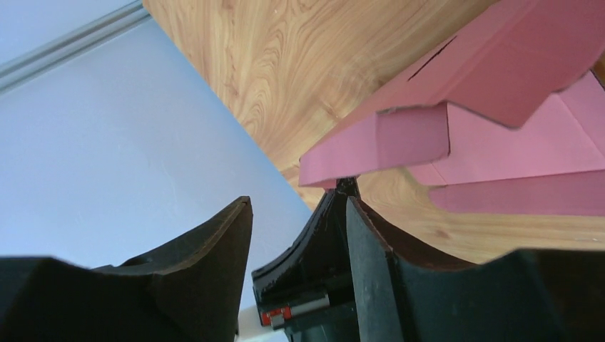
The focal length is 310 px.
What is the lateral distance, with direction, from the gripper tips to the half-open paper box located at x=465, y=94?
Right by 2.0in
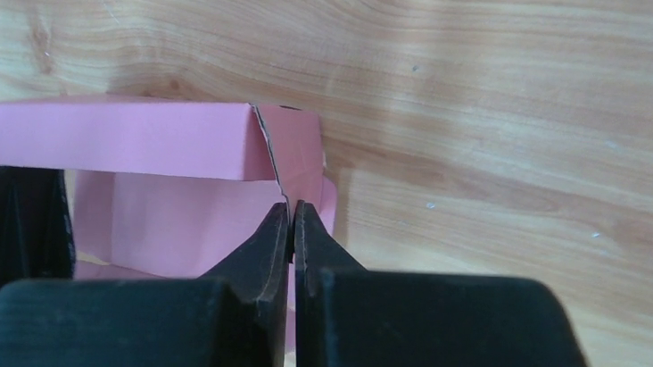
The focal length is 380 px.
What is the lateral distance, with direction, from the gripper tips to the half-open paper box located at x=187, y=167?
Left by 1.0in
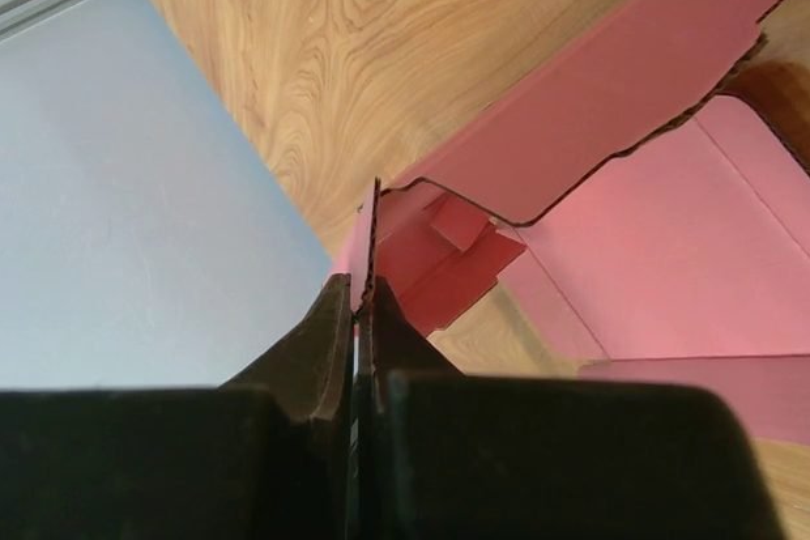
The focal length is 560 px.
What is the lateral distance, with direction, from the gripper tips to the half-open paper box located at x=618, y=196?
Right by 3.5in
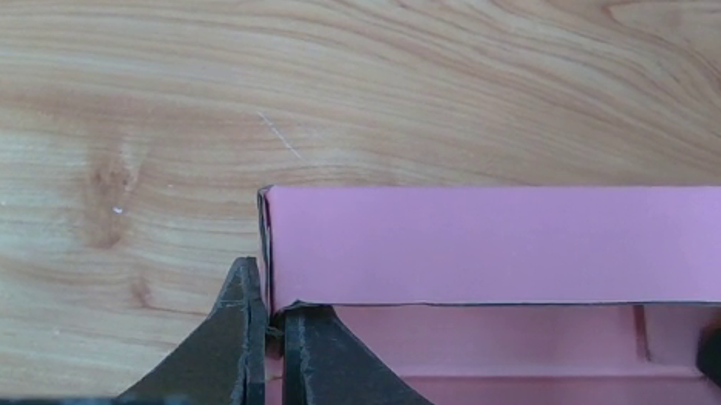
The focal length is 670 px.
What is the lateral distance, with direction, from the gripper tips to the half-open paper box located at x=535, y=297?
Right by 1.6in
